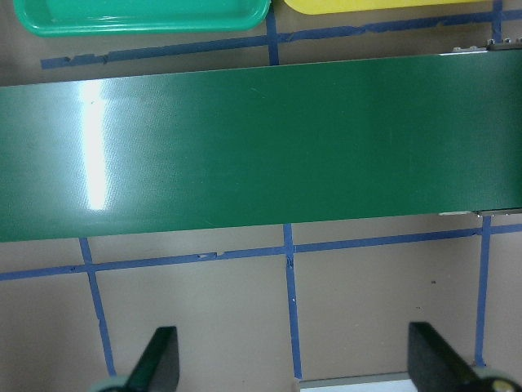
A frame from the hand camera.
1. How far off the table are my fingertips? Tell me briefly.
The fingertips are 28.8 cm off the table.
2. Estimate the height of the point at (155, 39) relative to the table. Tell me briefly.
Measured up from the table, the point at (155, 39) is at 0.0 cm.
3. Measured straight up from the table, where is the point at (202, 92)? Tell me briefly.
Relative to the table, the height of the point at (202, 92) is 6.9 cm.
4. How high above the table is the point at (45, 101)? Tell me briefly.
The point at (45, 101) is 6.9 cm above the table.
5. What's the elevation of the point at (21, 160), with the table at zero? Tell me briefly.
Relative to the table, the height of the point at (21, 160) is 7.1 cm.
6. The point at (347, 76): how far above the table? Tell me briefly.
Measured up from the table, the point at (347, 76) is at 7.0 cm.
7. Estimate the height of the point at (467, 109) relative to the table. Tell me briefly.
Measured up from the table, the point at (467, 109) is at 7.0 cm.
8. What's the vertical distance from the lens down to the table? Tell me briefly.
The camera is 42.8 cm above the table.
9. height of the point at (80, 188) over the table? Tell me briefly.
Measured up from the table, the point at (80, 188) is at 7.2 cm.
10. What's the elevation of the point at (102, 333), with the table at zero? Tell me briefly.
The point at (102, 333) is 0.0 cm above the table.
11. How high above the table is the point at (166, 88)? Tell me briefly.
Relative to the table, the height of the point at (166, 88) is 6.9 cm.
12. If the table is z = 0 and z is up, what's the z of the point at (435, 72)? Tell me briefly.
Measured up from the table, the point at (435, 72) is at 7.0 cm.
